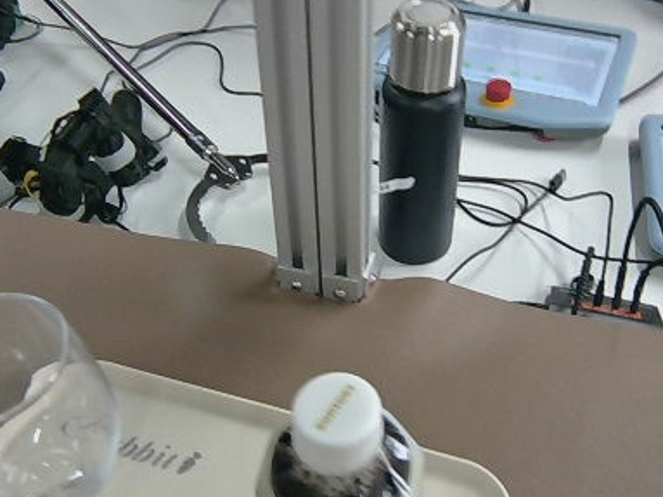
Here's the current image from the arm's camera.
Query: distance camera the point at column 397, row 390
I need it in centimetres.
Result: About 52.3 centimetres.
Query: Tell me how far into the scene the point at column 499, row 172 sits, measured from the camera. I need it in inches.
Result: That's 33.0 inches.
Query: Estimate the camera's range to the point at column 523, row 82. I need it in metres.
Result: That's 0.903 metres.
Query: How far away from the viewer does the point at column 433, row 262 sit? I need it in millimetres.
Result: That's 744 millimetres.
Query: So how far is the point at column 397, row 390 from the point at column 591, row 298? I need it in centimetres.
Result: About 23.4 centimetres.
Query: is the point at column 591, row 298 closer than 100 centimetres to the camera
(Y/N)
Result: Y
